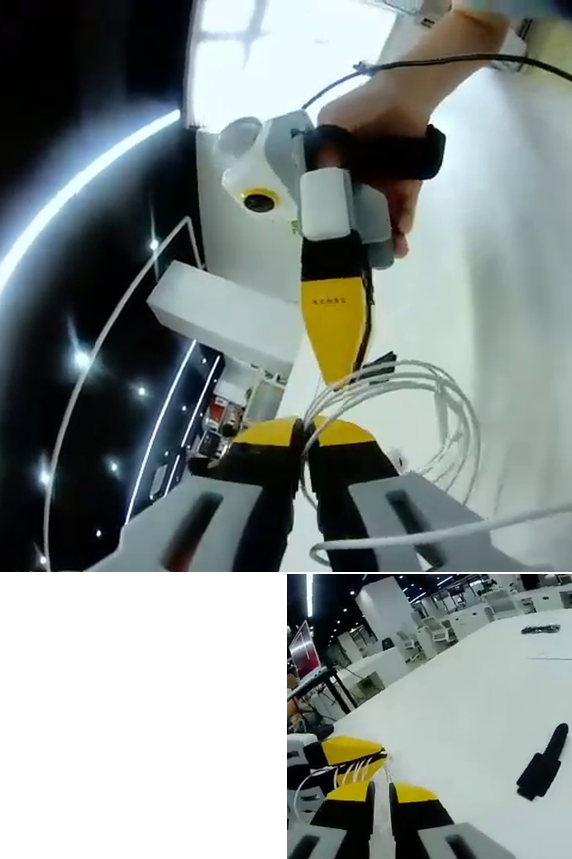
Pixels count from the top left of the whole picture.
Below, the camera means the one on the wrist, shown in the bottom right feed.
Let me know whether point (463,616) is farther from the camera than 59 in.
yes

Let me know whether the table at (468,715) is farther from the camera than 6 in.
yes

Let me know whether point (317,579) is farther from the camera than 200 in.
no

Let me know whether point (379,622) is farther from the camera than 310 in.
no

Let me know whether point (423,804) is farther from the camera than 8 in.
no

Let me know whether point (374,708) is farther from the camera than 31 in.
no

